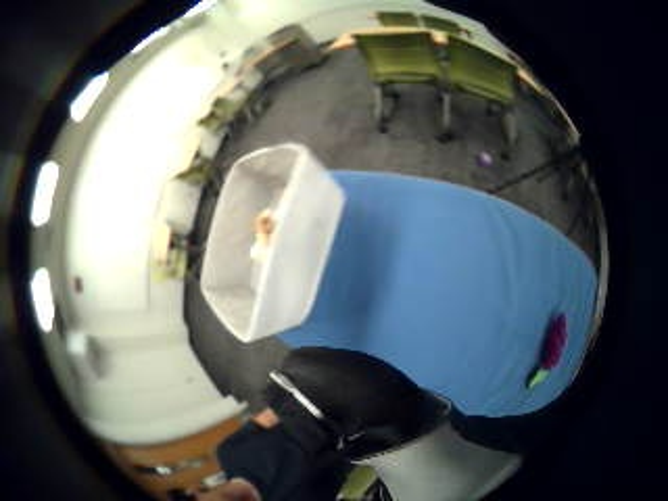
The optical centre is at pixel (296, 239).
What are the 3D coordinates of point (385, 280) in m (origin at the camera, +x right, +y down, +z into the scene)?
(0.176, 0.082, 0.293)

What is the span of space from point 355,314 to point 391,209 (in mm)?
232

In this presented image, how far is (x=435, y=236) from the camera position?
0.258 metres

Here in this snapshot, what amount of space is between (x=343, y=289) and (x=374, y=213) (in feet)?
0.574

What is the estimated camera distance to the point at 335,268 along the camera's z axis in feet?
1.137

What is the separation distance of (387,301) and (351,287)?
7.9 cm

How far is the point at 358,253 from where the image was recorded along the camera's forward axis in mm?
329

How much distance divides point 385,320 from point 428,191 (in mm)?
285

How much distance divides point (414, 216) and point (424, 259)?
9.1 centimetres

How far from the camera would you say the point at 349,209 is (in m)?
0.355

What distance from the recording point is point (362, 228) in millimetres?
334

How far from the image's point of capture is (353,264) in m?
0.330

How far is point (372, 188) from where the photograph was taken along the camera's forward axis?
33.7 cm

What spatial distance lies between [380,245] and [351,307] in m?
0.144

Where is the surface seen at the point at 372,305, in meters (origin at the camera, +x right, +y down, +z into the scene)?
(0.153, 0.134, 0.295)

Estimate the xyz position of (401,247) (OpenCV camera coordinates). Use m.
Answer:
(0.209, 0.015, 0.288)

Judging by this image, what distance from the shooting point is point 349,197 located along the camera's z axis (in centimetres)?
36.0

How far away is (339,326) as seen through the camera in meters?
0.316
